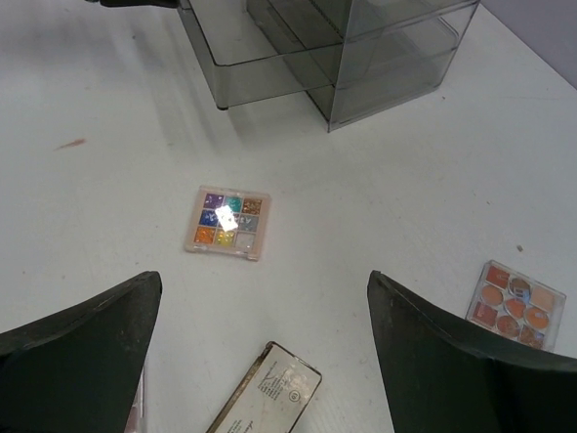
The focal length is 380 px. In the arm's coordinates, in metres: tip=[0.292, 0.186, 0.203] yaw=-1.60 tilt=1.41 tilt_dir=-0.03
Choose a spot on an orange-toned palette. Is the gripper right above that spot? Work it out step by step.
Orange-toned palette: pixel (516, 305)
Going straight down, the gripper lands at: (260, 373)
Offset right in the image: about 0.225 m
Offset up in the image: about 0.061 m
Image right, in the arm's axes = (cos(yaw), sin(yaw)) = (cos(-1.60), sin(-1.60)) = (-0.029, -1.000)
Image up, in the arm's axes = (-sin(yaw), cos(yaw)) = (1.000, -0.029)
Move = offset right * image right + offset up * image up = 0.225 * (-0.029, -1.000) + 0.061 * (1.000, -0.029) = (0.054, -0.227) m
New position = tip + move = (0.292, 0.186) + (0.054, -0.227) = (0.346, -0.041) m
Distance to move = sqrt(0.054^2 + (-0.227)^2) = 0.233 m
Lined up (within 0.02 m)? 0.233 >= 0.02, so no
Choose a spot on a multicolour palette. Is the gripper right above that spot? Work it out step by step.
Multicolour palette: pixel (227, 223)
Going straight down, the gripper lands at: (260, 373)
Offset right in the image: about -0.037 m
Offset up in the image: about 0.140 m
Image right, in the arm's axes = (cos(yaw), sin(yaw)) = (cos(-1.60), sin(-1.60)) = (-0.029, -1.000)
Image up, in the arm's axes = (-sin(yaw), cos(yaw)) = (1.000, -0.029)
Move = offset right * image right + offset up * image up = -0.037 * (-0.029, -1.000) + 0.140 * (1.000, -0.029) = (0.141, 0.033) m
New position = tip + move = (0.292, 0.186) + (0.141, 0.033) = (0.433, 0.219) m
Distance to move = sqrt(0.141^2 + 0.033^2) = 0.145 m
Lined up (within 0.02 m)? 0.145 >= 0.02, so no
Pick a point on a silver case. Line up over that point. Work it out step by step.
Silver case: pixel (255, 411)
Going straight down, the gripper lands at: (260, 373)
Offset right in the image: about -0.003 m
Offset up in the image: about -0.028 m
Image right, in the arm's axes = (cos(yaw), sin(yaw)) = (cos(-1.60), sin(-1.60)) = (-0.029, -1.000)
Image up, in the arm's axes = (-sin(yaw), cos(yaw)) = (1.000, -0.029)
Move = offset right * image right + offset up * image up = -0.003 * (-0.029, -1.000) + (-0.028) * (1.000, -0.029) = (-0.028, 0.004) m
New position = tip + move = (0.292, 0.186) + (-0.028, 0.004) = (0.264, 0.190) m
Distance to move = sqrt((-0.028)^2 + 0.004^2) = 0.028 m
Lined up before the move (within 0.02 m)? 0.028 >= 0.02, so no
